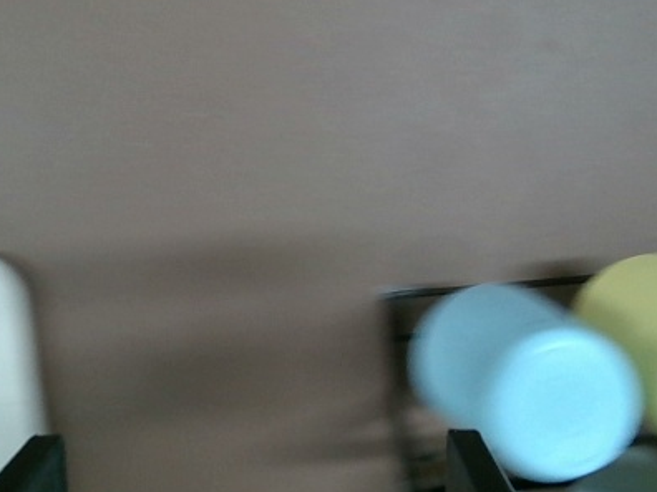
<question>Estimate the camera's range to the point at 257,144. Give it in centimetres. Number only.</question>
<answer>39</answer>
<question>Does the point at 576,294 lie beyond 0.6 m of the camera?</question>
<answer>Nope</answer>
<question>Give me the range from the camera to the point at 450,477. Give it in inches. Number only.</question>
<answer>6</answer>
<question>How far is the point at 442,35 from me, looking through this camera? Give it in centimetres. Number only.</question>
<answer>38</answer>
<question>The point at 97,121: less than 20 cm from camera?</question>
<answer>Nope</answer>
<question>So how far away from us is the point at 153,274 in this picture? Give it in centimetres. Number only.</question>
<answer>40</answer>
